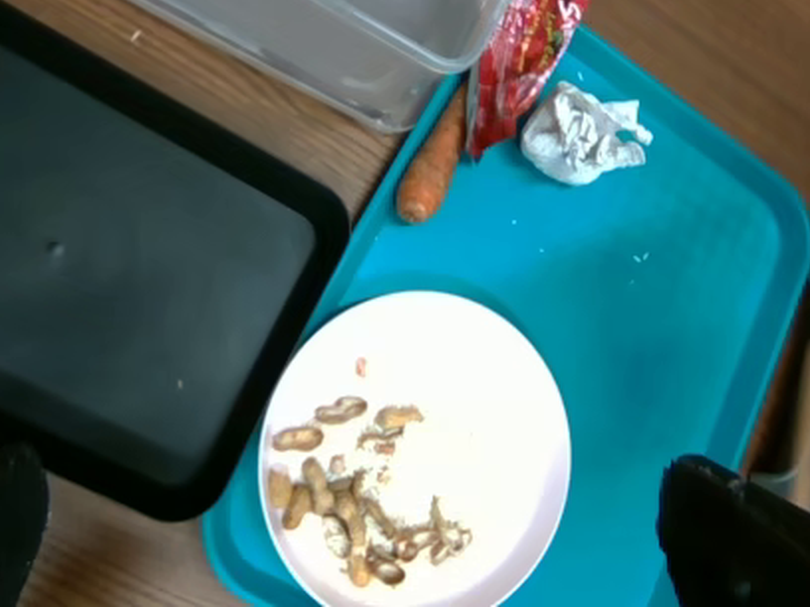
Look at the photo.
In gripper-forward terms, how far away is the teal tray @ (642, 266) from the tips? Use millimeters. Just the number.

322

Would the hand remain short of the red snack wrapper following a 200mm forward move along its axis?

yes

Distance and direction, both horizontal and vertical, from the gripper's aim to the red snack wrapper? Use millimeters.

103 right; 2 up

